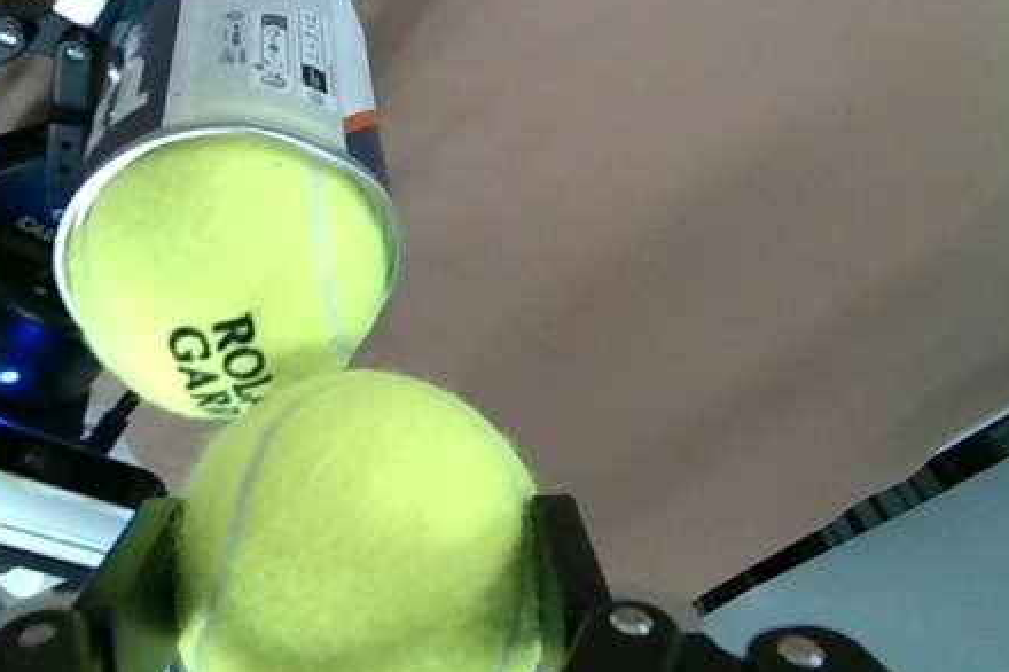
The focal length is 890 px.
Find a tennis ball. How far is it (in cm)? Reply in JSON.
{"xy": [356, 597], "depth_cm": 12.6}
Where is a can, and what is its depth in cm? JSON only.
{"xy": [235, 33], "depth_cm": 21.0}
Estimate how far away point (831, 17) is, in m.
0.432
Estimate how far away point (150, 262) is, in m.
0.180
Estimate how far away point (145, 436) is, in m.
0.536
